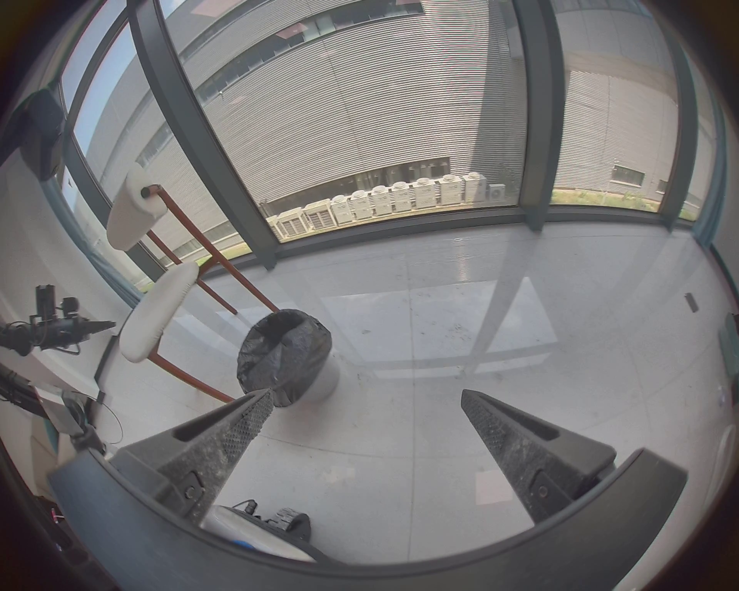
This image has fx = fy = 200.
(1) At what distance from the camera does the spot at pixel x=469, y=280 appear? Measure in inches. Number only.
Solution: 28.7
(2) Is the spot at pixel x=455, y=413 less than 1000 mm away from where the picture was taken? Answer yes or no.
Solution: yes
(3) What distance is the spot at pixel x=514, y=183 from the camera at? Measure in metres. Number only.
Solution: 0.806
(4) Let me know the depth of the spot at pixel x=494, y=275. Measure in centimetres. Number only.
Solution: 71.1
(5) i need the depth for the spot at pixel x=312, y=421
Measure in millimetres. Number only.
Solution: 545
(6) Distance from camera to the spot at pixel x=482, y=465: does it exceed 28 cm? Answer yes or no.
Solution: yes
